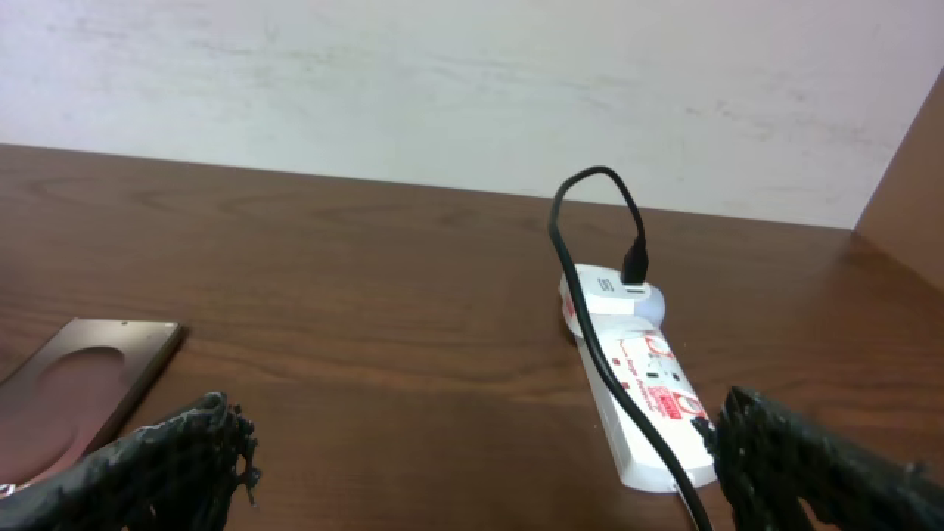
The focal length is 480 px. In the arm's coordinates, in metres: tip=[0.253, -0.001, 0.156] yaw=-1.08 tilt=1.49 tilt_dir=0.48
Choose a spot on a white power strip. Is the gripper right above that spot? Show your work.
White power strip: pixel (627, 307)
Going straight down, the gripper lands: below the picture
Offset right in the picture ≈ 0.118 m
Offset up in the picture ≈ 0.204 m
Picture right, in the arm's axes = (cos(yaw), sin(yaw)) = (cos(-1.08), sin(-1.08)) = (0.471, -0.882)
Picture up, in the arm's axes = (-sin(yaw), cos(yaw)) = (0.882, 0.471)
Move = offset right × picture right + offset up × picture up = 0.118 × (0.471, -0.882) + 0.204 × (0.882, 0.471) = (0.236, -0.008) m
Goal = tip + move = (0.253, -0.001) + (0.236, -0.008) = (0.489, -0.009) m
Length of the move = √(0.236² + (-0.008)²) = 0.236 m
Lined up (within 0.02 m)? 0.236 ≥ 0.02, so no
